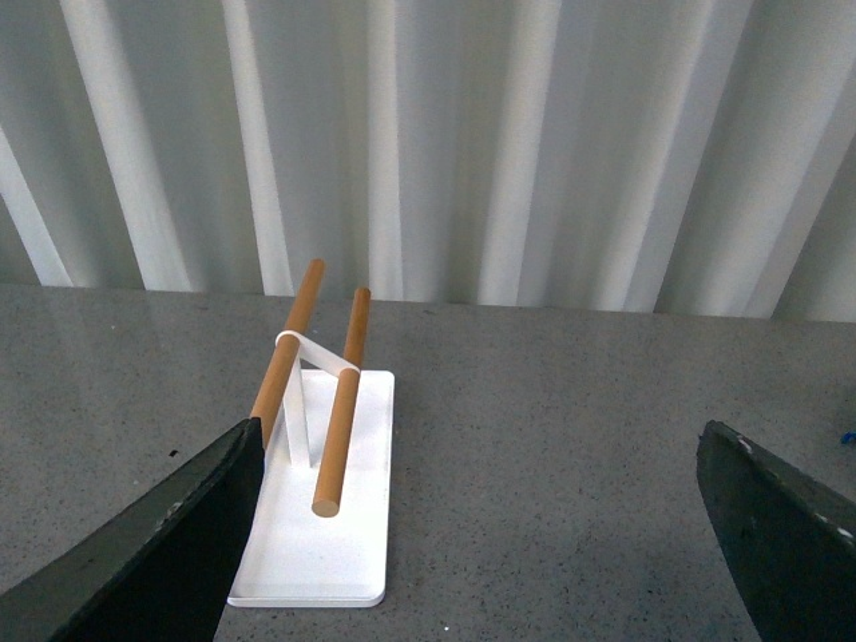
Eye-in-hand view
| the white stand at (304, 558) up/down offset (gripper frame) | down: 0.26 m |
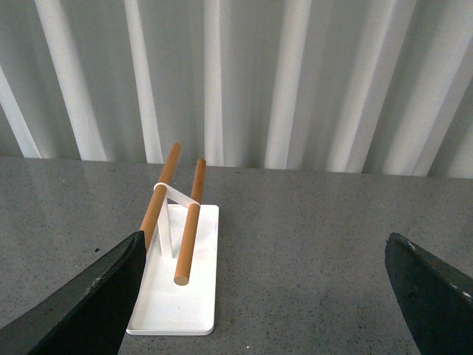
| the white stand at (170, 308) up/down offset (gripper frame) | down: 0.26 m |
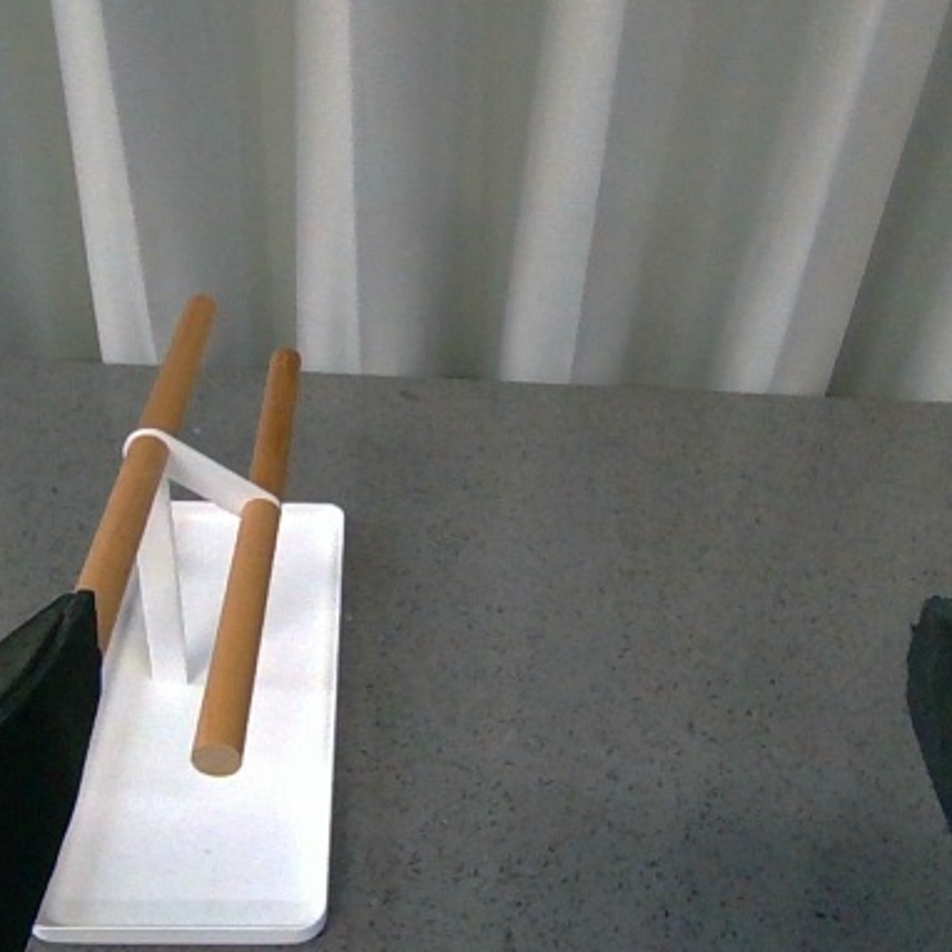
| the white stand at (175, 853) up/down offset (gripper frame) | down: 0.26 m |
